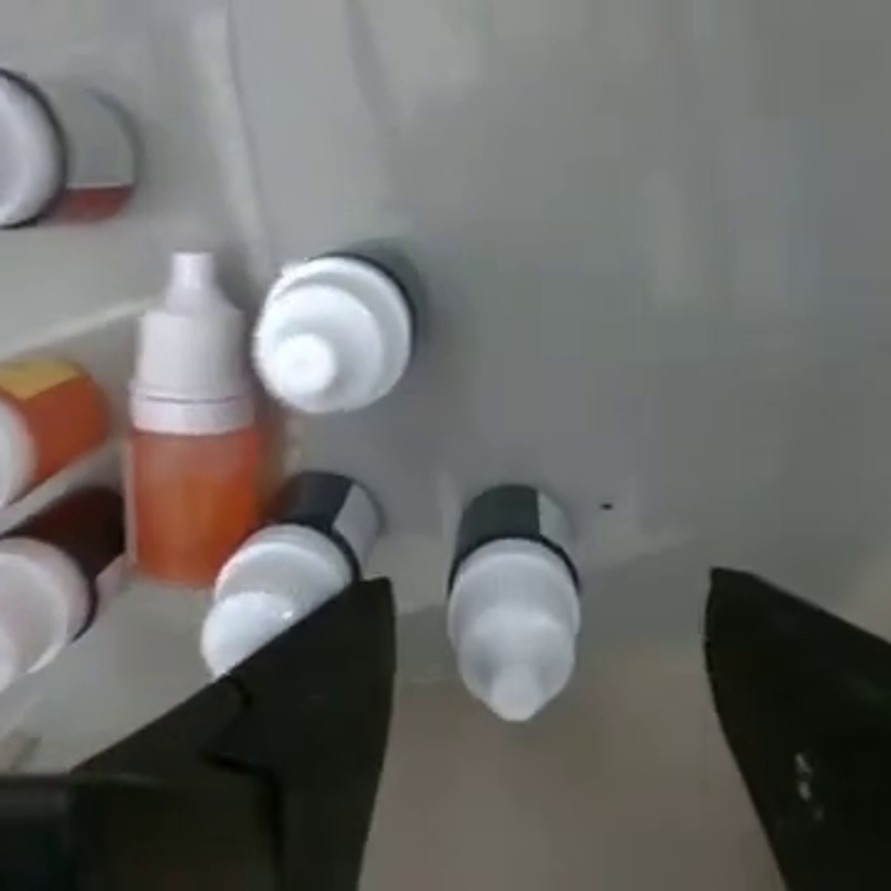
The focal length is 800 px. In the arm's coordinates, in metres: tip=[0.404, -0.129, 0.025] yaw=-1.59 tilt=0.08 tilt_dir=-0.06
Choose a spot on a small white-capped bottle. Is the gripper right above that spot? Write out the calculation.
Small white-capped bottle: at (516, 572)
Going straight down, the gripper lands at: (543, 593)
Offset right in the picture: about -0.004 m
Offset up in the picture: about 0.004 m
Picture right, in the arm's axes = (cos(yaw), sin(yaw)) = (cos(-1.59), sin(-1.59)) = (-0.019, -1.000)
Picture up, in the arm's axes = (-sin(yaw), cos(yaw)) = (1.000, -0.019)
Move = offset right * picture right + offset up * picture up = -0.004 * (-0.019, -1.000) + 0.004 * (1.000, -0.019) = (0.004, 0.004) m
New position = tip + move = (0.404, -0.129) + (0.004, 0.004) = (0.408, -0.125) m
Distance to move = sqrt(0.004^2 + 0.004^2) = 0.006 m
Lined up (within 0.02 m)? 0.006 < 0.02, so yes
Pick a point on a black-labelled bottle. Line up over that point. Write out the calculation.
Black-labelled bottle: at (13, 605)
Going straight down, the gripper lands at: (543, 593)
Offset right in the picture: about -0.070 m
Offset up in the picture: about 0.001 m
Picture right, in the arm's axes = (cos(yaw), sin(yaw)) = (cos(-1.59), sin(-1.59)) = (-0.019, -1.000)
Picture up, in the arm's axes = (-sin(yaw), cos(yaw)) = (1.000, -0.019)
Move = offset right * picture right + offset up * picture up = -0.070 * (-0.019, -1.000) + 0.001 * (1.000, -0.019) = (0.002, 0.070) m
New position = tip + move = (0.404, -0.129) + (0.002, 0.070) = (0.406, -0.059) m
Distance to move = sqrt(0.002^2 + 0.070^2) = 0.070 m
Lined up to begin with (within 0.02 m)? 0.070 >= 0.02, so no
